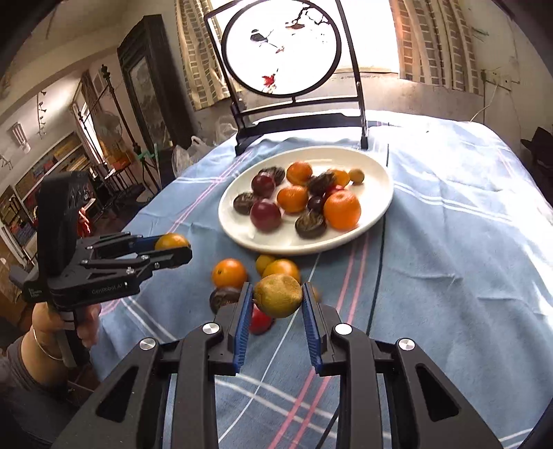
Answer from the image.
What's the minimum gripper opening that fits around the small yellow fruit? Reply in plain English.
The physical width of the small yellow fruit comes out to 2.7 centimetres.
How far away does the small yellow fruit sit from the point where this was shot? Reply in plain English.
The estimated depth of the small yellow fruit from the camera is 11.1 centimetres.
How far away from the viewer does the plate sit? Reply in plain English.
Along the camera's viewing axis, the plate is 25.9 centimetres out.
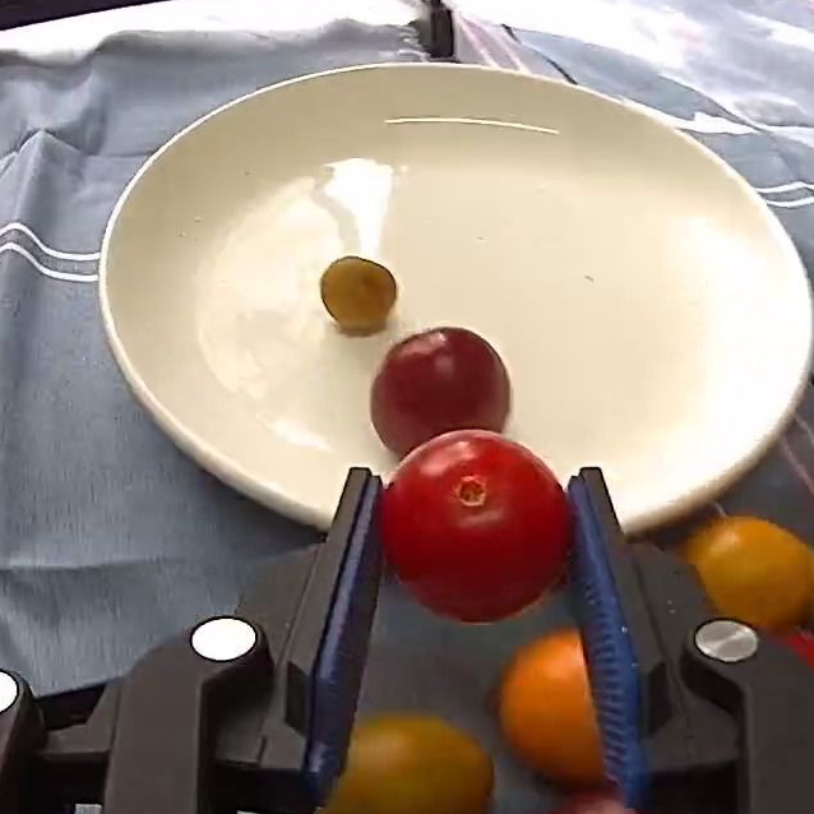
How far away does the white plate sit from the point where this was shot? Reply in plain English.
The estimated depth of the white plate from the camera is 33.6 centimetres.
How far away from the viewer does the red tomato sit? Reply in plain English.
Along the camera's viewing axis, the red tomato is 10.4 centimetres out.
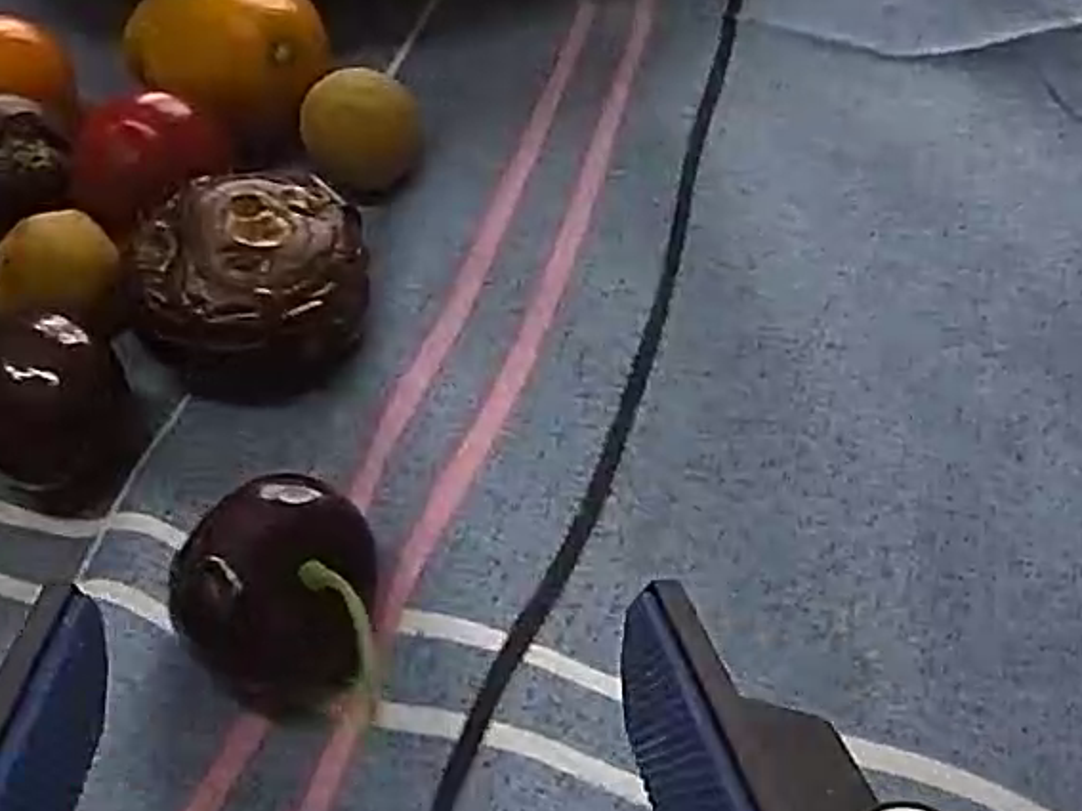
How far away does the dark cherry sit from the point where this was shot? Reply in plain English.
The estimated depth of the dark cherry from the camera is 14.6 centimetres.
